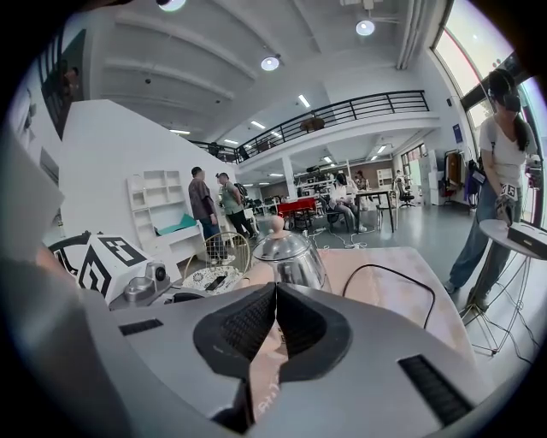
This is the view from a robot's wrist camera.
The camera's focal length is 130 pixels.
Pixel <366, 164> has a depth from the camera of 6.14 metres.
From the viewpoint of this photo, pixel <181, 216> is 2.23 metres away.
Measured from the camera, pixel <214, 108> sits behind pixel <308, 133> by 0.81 metres.
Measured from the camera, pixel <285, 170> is 4.51 metres away.
